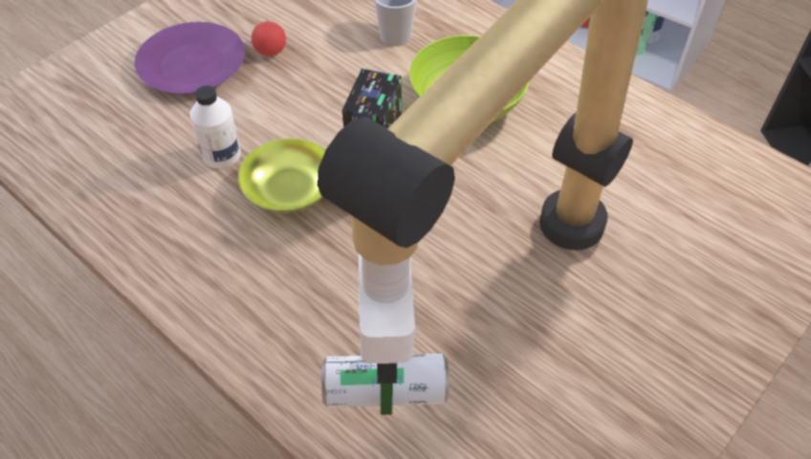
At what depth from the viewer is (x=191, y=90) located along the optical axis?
1340 mm

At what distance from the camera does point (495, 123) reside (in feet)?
4.329

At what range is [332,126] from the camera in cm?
131.4

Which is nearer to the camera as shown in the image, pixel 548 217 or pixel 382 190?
pixel 382 190

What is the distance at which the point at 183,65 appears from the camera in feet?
4.596

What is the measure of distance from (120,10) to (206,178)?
5.237 feet

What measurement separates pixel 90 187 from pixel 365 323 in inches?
28.24

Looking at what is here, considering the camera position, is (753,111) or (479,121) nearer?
(479,121)

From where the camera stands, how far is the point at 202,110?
117.7cm

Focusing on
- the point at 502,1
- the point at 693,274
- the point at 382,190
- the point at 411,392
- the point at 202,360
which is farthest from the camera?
the point at 502,1

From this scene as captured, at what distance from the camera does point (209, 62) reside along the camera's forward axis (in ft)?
4.612

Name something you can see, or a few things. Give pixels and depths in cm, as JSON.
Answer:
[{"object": "bottle", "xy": [214, 129], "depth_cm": 119.0}, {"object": "bowl", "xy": [282, 175], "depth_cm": 124.2}]

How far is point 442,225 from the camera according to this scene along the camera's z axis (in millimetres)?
1187

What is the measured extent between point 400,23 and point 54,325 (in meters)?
1.097

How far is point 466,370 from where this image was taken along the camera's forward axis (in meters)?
1.039

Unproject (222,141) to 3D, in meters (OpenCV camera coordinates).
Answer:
(-0.280, -0.135, 1.213)

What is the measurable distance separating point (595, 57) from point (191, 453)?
1213 mm

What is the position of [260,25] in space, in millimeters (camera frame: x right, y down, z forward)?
(-253, -357, 1389)
